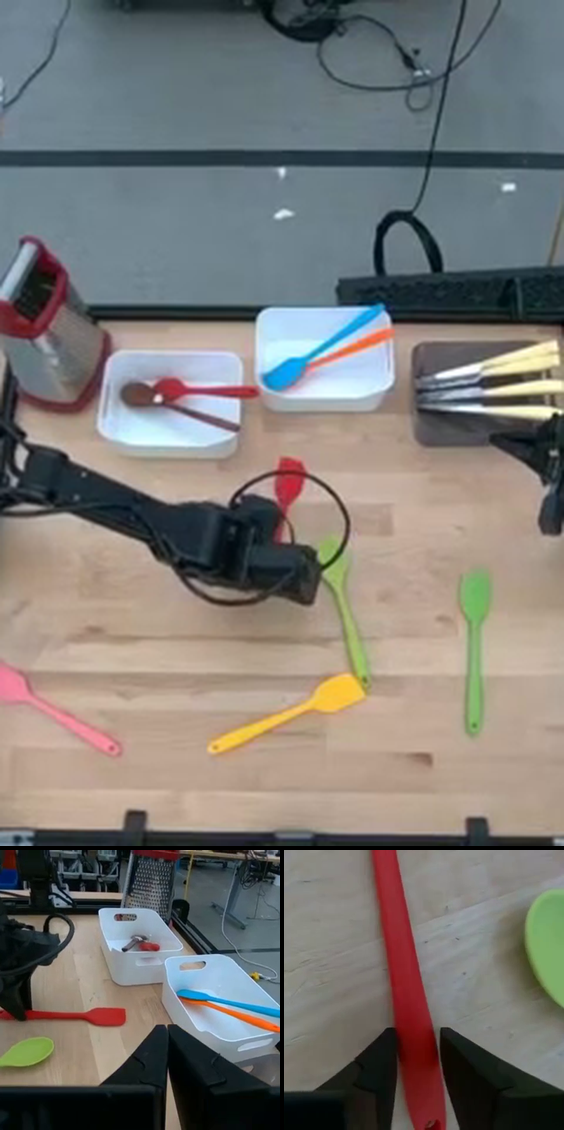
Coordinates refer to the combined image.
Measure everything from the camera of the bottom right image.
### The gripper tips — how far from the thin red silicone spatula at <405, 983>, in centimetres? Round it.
Distance is 3 centimetres.

